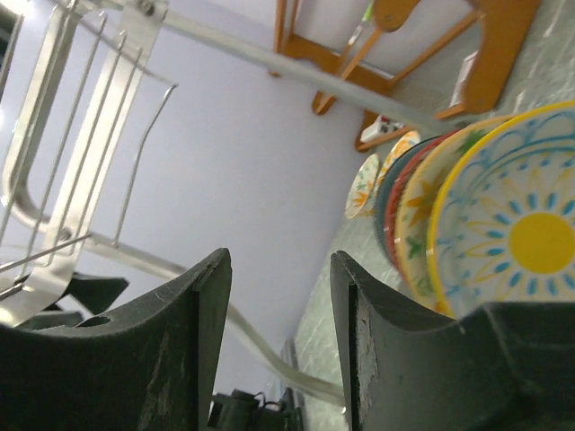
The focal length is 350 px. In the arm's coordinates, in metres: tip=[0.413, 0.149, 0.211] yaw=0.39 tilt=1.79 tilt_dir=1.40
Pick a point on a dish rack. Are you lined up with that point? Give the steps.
Dish rack: at (58, 233)
Spot straight below the gripper: right of the image
Gap right in the image ≈ -0.107 m
Gap up in the image ≈ 0.125 m
Image right, in the arm's axes = (cos(yaw), sin(yaw)) = (cos(0.39), sin(0.39)) = (0.925, 0.380)
Image up, in the arm's axes = (-sin(yaw), cos(yaw)) = (-0.380, 0.925)
Move = gap right × image right + gap up × image up = -0.107 × (0.925, 0.380) + 0.125 × (-0.380, 0.925) = (-0.146, 0.075) m
New position = tip + move = (0.413, 0.149) + (-0.146, 0.075) = (0.267, 0.224) m
Length of the move = √((-0.146)² + 0.075²) = 0.164 m
Lined up (within 0.02 m)? 0.164 ≥ 0.02, so no
